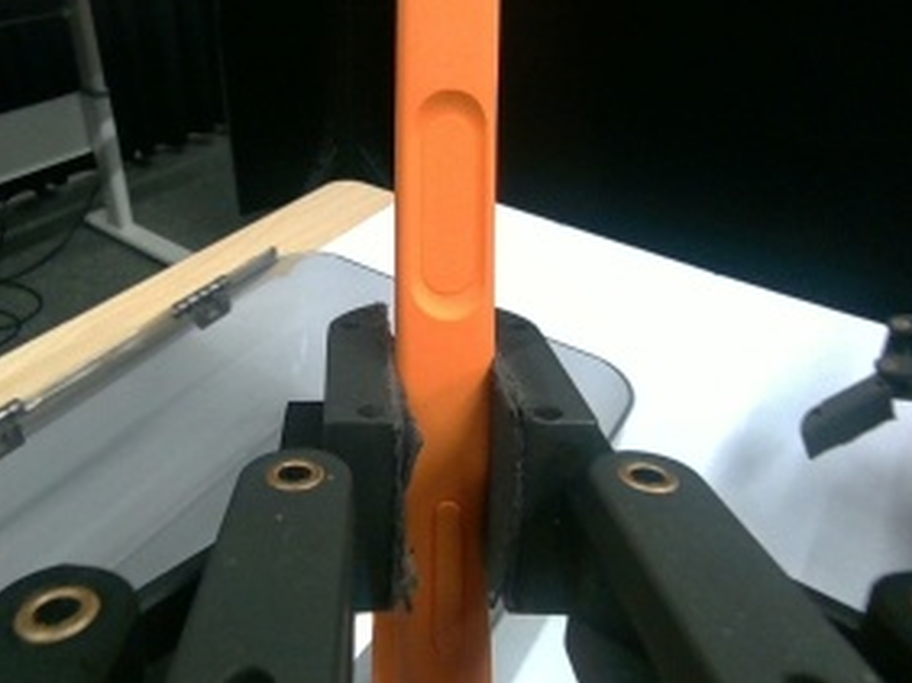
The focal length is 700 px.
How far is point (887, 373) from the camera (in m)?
0.299
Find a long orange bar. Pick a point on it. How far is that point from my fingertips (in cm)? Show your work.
Where the fingertips would meet: at (425, 367), depth ≈ 11.4 cm
Long orange bar: at (428, 636), depth ≈ 9.0 cm
Ahead = object depth - fingertip depth = 9.0 - 11.4 = -2.4 cm
Right of the fingertips ≈ -0.1 cm
Down from the fingertips ≈ 3.3 cm
Total distance = sqrt(ahead^2 + right^2 + down^2) = sqrt((-2.4)^2 + (-0.1)^2 + 3.3^2) = 4.1 cm
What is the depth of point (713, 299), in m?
0.489
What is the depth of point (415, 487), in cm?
8.9
